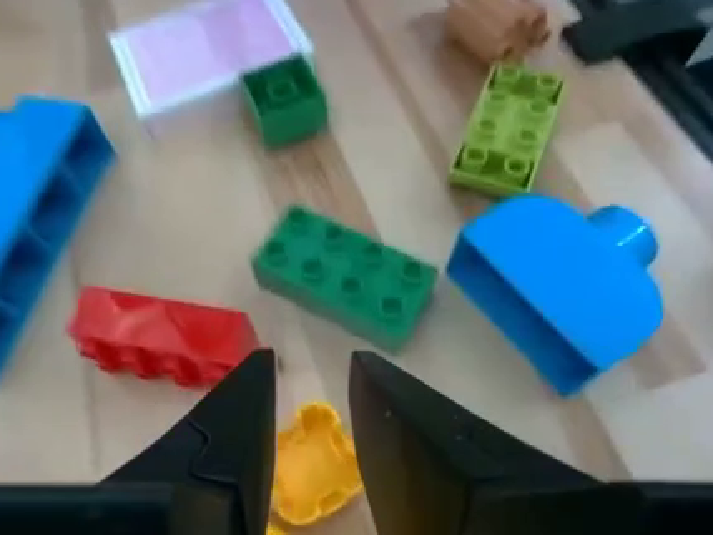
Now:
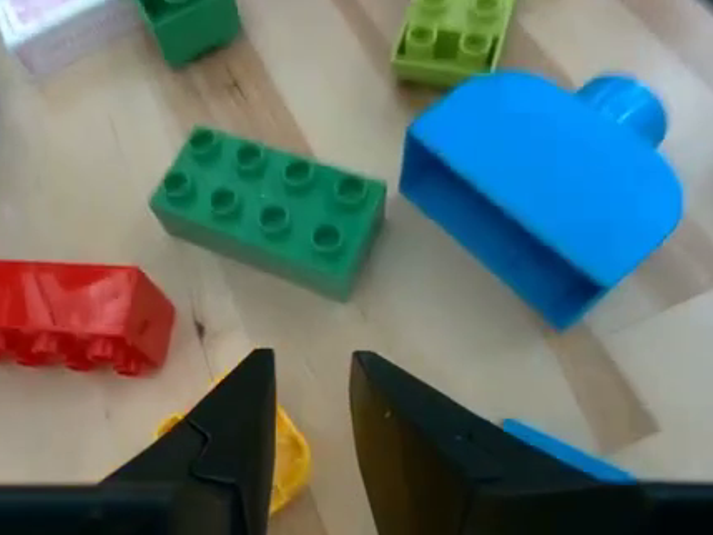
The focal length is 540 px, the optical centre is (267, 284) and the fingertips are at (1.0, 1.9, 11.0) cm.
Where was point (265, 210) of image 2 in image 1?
[344, 279]
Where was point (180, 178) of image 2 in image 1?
[279, 246]
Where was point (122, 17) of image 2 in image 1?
[230, 101]
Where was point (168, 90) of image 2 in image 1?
[263, 166]
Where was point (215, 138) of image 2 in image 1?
[306, 216]
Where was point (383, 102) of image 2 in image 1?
[438, 199]
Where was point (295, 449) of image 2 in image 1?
[351, 467]
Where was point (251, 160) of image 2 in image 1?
[335, 238]
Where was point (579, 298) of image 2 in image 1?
[581, 374]
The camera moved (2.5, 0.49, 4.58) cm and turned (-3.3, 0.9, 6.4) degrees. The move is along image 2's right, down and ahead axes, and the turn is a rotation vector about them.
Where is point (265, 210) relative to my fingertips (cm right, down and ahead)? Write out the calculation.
Same point in image 1: (344, 279)
Lens distortion: small
Without the rotation = (344, 279) rotated by (3.3, -0.9, -6.4) degrees = (333, 240)
Parallax in x = 333 - 265 = 68 px
Pixels from centre = 333 - 267 = 66 px
Depth = (focal length * move right - pixels from centre * move ahead) / parallax = (540 * 2.5 - 66 * 4.58) / 68 = (1350 - 302.28) / 68 = 1047.72 / 68 = 15.4 cm
Right of the camera = (x - centre x) * depth / focal length = (265 - 267) * 15.4 / 540 = -0.1 cm
Down from the camera = (y - centre y) * depth / focal length = (210 - 284) * 15.4 / 540 = -2.1 cm
From the fingertips = (right, down, depth) - fingertips = (-0.1, -2.1, 15.4) - (1.0, 1.9, 11.0) = (-1.1, -4.0, 4.4) cm
Is that point where the fingertips would close? no
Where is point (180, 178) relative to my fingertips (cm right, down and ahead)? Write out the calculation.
Same point in image 1: (279, 246)
Lens distortion: small
Without the rotation = (279, 246) rotated by (3.3, -0.9, -6.4) degrees = (264, 214)
Parallax in x = 264 - 180 = 84 px
Pixels from centre = 264 - 267 = -3 px
Depth = (focal length * move right - pixels from centre * move ahead) / parallax = (540 * 2.5 - (-3) * 4.58) / 84 = (1350 - (-13.74)) / 84 = 1363.74 / 84 = 16.2 cm
Right of the camera = (x - centre x) * depth / focal length = (180 - 267) * 16.2 / 540 = -2.6 cm
Down from the camera = (y - centre y) * depth / focal length = (178 - 284) * 16.2 / 540 = -3.2 cm
From the fingertips = (right, down, depth) - fingertips = (-2.6, -3.2, 16.2) - (1.0, 1.9, 11.0) = (-3.6, -5.1, 5.2) cm
Is that point where the fingertips would close? no
